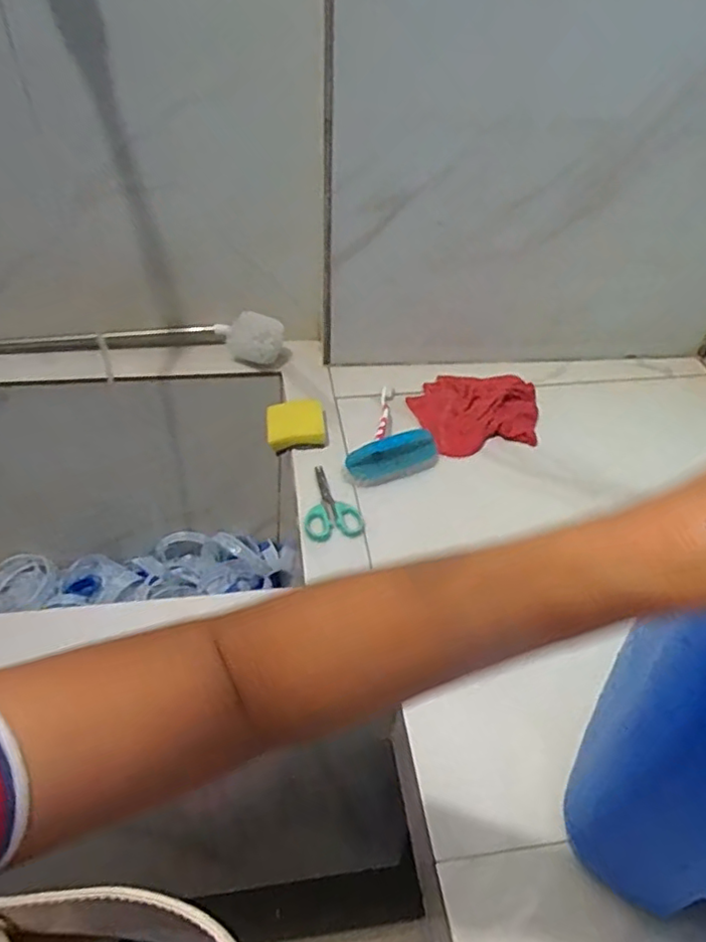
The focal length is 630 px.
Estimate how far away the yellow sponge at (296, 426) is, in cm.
83.6
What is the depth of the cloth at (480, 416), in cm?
88.3
